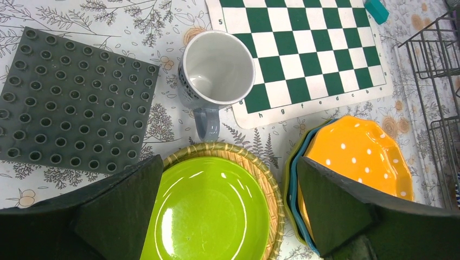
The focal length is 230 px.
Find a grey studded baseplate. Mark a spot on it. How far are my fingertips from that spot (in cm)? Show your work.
Where the fingertips would meet: at (227, 161), depth ≈ 14.9 cm
Grey studded baseplate: at (78, 89), depth ≈ 23.1 cm
Forward = object depth - fingertip depth = 23.1 - 14.9 = 8.2 cm
Right of the fingertips ≈ -15.0 cm
Down from the fingertips ≈ -6.2 cm
Straight-line distance = √(forward² + right² + down²) = √(8.2² + (-15.0)² + (-6.2)²) = 18.2 cm
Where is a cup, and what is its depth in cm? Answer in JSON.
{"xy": [216, 66], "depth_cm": 26.5}
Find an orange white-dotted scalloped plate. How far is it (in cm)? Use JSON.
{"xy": [352, 147], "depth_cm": 31.7}
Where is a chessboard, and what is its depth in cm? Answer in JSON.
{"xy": [310, 39], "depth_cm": 36.8}
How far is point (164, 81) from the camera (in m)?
0.27
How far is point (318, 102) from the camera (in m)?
0.36
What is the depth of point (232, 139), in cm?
29.8
